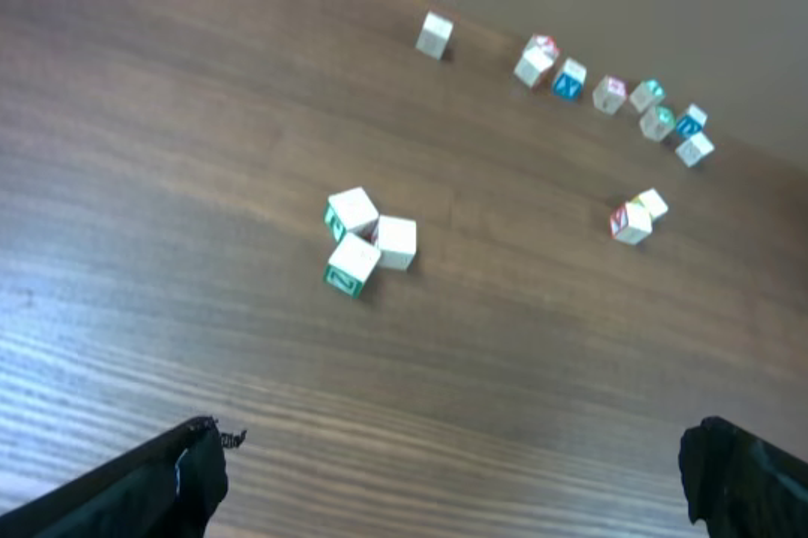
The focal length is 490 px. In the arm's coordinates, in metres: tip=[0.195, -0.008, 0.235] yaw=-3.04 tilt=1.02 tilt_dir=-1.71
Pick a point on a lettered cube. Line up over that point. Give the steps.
Lettered cube: at (352, 262)
Where the gripper would land: (308, 511)
Error right in the image ≈ 0.001 m
Error up in the image ≈ 0.162 m
Image right, in the arm's axes = (cos(yaw), sin(yaw)) = (cos(-3.04), sin(-3.04)) = (-0.995, -0.101)
Image up, in the arm's axes = (-sin(yaw), cos(yaw)) = (0.101, -0.995)
Move = error right × image right + error up × image up = 0.001 × (-0.995, -0.101) + 0.162 × (0.101, -0.995) = (0.015, -0.161) m
Target = tip + move = (0.195, -0.008) + (0.015, -0.161) = (0.210, -0.169) m
Length of the move = √(0.015² + (-0.161)²) = 0.162 m
Lined up to begin with (within 0.02 m)? 0.162 ≥ 0.02, so no
